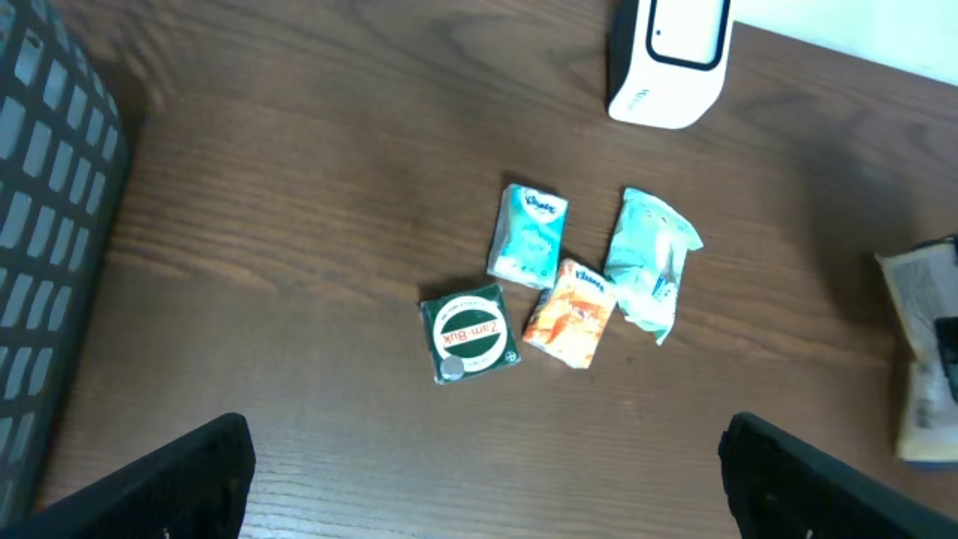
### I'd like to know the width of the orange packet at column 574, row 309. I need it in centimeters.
5.3 cm

